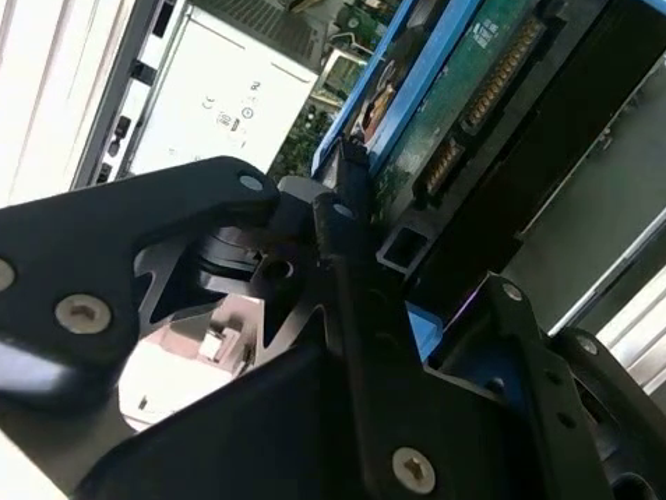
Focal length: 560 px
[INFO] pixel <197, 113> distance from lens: 12.9 in.
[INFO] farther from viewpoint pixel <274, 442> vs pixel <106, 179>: Pixel <106, 179>.
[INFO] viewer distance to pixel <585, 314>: 15.0 in.
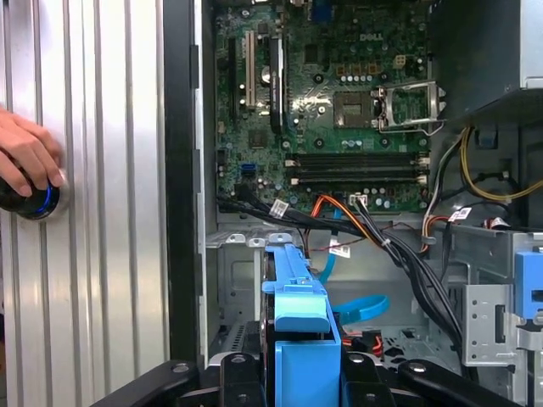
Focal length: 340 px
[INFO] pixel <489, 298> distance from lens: 9.6 in.
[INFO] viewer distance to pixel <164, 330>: 16.8 in.
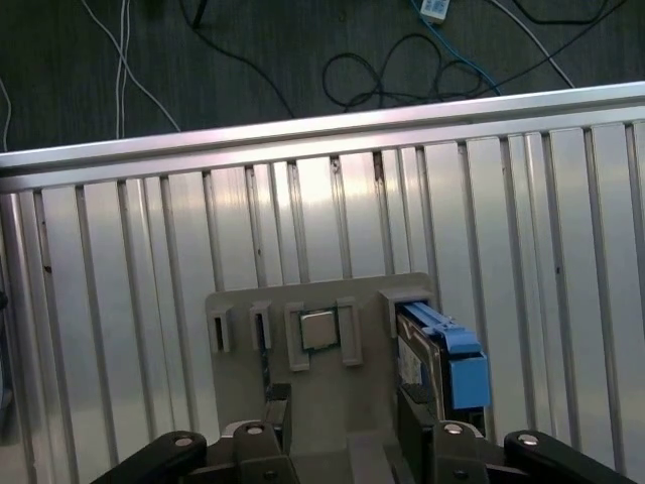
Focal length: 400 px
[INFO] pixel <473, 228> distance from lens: 14.9 in.
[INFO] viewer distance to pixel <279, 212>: 14.7 in.
